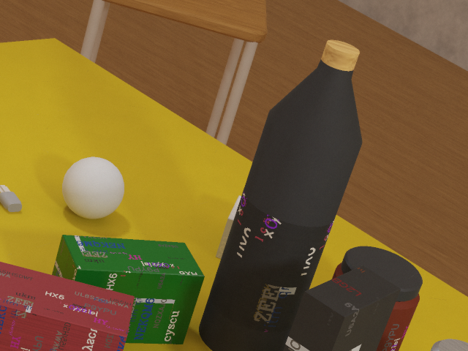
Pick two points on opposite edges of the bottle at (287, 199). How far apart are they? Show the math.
Real size: about 8.6 cm
Opposite edges: (245, 185), (335, 215)
Size in pixels = sqrt((335 - 245)^2 + (215 - 185)^2) = 95 px
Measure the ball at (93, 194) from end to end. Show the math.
Real size: about 6.5 cm
Opposite edges: (93, 157), (93, 219)
Size in pixels = 219 - 157 = 62 px
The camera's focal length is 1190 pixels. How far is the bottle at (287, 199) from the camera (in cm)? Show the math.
Depth = focal length * real size / size in pixels = 1190 * 8.6 / 95 = 107.7 cm
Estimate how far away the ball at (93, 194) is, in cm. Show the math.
Depth = focal length * real size / size in pixels = 1190 * 6.5 / 62 = 124.8 cm
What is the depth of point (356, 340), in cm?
93.3
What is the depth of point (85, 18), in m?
4.002
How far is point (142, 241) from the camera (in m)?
1.109
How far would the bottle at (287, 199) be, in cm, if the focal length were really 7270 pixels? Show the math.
Depth = focal length * real size / size in pixels = 7270 * 8.6 / 95 = 658.1 cm
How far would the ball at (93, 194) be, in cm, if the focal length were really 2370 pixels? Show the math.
Depth = focal length * real size / size in pixels = 2370 * 6.5 / 62 = 248.5 cm
